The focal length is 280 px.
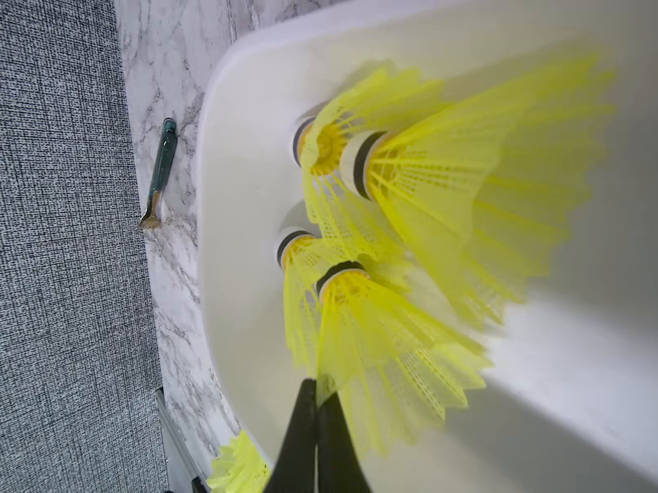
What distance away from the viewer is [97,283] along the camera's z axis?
494 mm

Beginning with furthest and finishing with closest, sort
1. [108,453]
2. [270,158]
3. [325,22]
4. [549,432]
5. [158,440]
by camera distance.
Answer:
[158,440], [108,453], [270,158], [549,432], [325,22]

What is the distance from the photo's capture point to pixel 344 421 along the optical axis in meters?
0.075

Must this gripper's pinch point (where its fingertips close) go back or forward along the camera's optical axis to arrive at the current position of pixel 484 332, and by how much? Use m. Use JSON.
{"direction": "forward", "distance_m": 0.019}

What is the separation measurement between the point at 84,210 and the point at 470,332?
602mm

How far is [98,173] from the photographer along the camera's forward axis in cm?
46.5

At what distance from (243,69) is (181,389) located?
0.500 metres

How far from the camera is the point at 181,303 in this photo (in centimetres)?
38.4

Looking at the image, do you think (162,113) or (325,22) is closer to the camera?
(325,22)

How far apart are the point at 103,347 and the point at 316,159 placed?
627 millimetres

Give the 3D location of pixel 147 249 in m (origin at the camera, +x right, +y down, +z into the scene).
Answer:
(-0.317, 0.004, 0.466)

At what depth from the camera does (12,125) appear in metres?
0.380

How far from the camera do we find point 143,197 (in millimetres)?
437

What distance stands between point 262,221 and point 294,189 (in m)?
0.027

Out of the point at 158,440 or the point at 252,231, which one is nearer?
the point at 252,231

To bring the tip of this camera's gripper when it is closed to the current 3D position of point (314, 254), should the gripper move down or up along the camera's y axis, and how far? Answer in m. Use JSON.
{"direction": "up", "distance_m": 0.045}

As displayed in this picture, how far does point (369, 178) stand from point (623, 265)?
82 millimetres

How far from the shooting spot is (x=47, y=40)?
1.274ft

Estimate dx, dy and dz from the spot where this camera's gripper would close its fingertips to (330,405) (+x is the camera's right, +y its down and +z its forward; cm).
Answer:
(0.4, -0.6, -1.6)

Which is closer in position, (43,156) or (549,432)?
(549,432)

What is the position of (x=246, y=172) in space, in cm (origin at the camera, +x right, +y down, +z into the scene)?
(-4.5, -3.8, 14.8)

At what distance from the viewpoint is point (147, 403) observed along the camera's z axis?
23.75 inches

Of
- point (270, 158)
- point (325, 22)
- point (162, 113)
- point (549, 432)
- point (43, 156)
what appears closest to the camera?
point (325, 22)

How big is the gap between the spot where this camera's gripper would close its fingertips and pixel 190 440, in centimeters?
50.1

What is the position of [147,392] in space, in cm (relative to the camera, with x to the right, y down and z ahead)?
(-40.2, 30.1, 59.8)

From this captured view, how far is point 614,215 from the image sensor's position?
8.5 cm

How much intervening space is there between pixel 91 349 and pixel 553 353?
68.5cm
